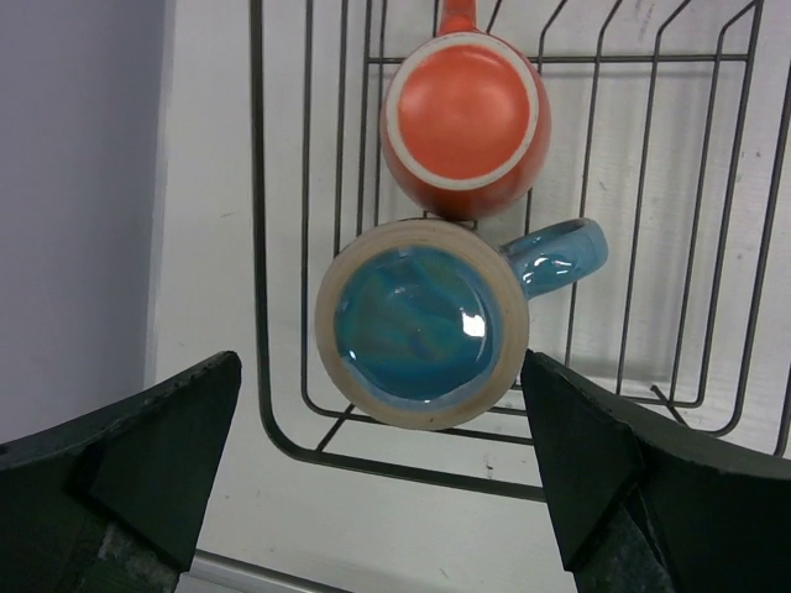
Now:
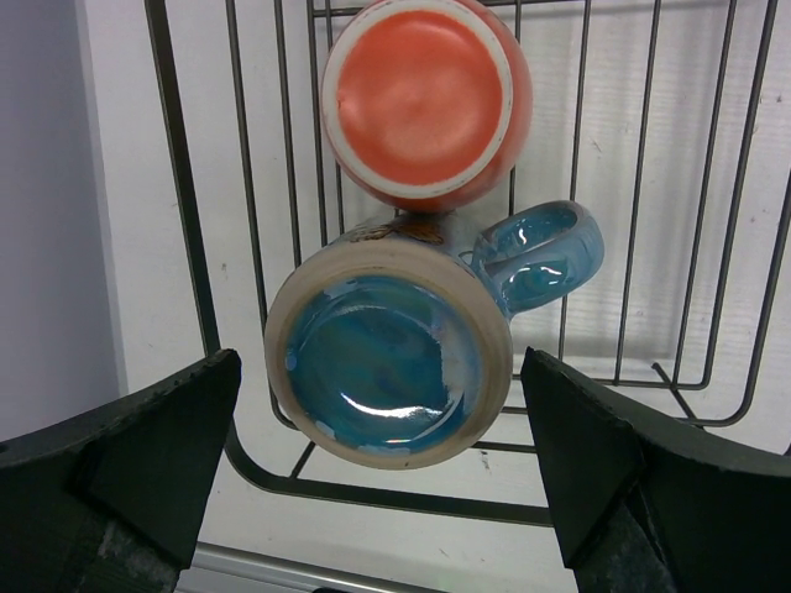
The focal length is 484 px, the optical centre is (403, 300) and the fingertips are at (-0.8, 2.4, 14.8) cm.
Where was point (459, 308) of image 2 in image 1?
[486, 278]
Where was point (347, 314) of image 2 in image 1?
[390, 281]
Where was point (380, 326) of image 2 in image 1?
[416, 294]
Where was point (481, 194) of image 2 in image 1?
[503, 207]
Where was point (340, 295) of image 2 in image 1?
[386, 264]
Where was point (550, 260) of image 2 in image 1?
[562, 249]
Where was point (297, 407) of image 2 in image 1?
[340, 364]
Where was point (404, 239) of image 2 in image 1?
[443, 220]
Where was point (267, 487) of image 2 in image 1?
[296, 456]
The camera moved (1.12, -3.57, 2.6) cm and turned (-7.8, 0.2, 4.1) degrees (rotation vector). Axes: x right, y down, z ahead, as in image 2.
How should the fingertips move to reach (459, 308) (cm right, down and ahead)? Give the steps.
In image 1: (486, 278)
Lens distortion: small
Without the rotation = (486, 278) rotated by (7.8, -0.2, -4.1) degrees = (481, 205)
Shift in y = 205 - 308 = -103 px
Pixels from centre = 205 - 300 = -95 px
Depth = (focal length * move down - pixels from centre * move ahead) / shift = (484 * (-3.57) - (-95) * 2.6) / (-103) = (-1727.88 - (-247)) / (-103) = -1480.88 / (-103) = 14.4 cm
Right of the camera = (x - centre x) * depth / focal length = (459 - 403) * 14.4 / 484 = 1.7 cm
Down from the camera = (y - centre y) * depth / focal length = (308 - 300) * 14.4 / 484 = 0.2 cm
Offset = (right, down, depth) - fingertips = (1.7, 0.2, 14.4) - (-0.8, 2.4, 14.8) = (2.5, -2.2, -0.4) cm
Between the fingers? no
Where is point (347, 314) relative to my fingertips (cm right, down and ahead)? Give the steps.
In image 1: (390, 281)
Lens distortion: small
Without the rotation = (390, 281) rotated by (7.8, -0.2, -4.1) degrees = (384, 215)
Shift in y = 215 - 314 = -99 px
Pixels from centre = 215 - 300 = -85 px
Depth = (focal length * move down - pixels from centre * move ahead) / shift = (484 * (-3.57) - (-85) * 2.6) / (-99) = (-1727.88 - (-221)) / (-99) = -1506.88 / (-99) = 15.2 cm
Right of the camera = (x - centre x) * depth / focal length = (347 - 403) * 15.2 / 484 = -1.8 cm
Down from the camera = (y - centre y) * depth / focal length = (314 - 300) * 15.2 / 484 = 0.4 cm
Offset = (right, down, depth) - fingertips = (-1.8, 0.4, 15.2) - (-0.8, 2.4, 14.8) = (-1.0, -2.0, 0.4) cm
Between the fingers? no
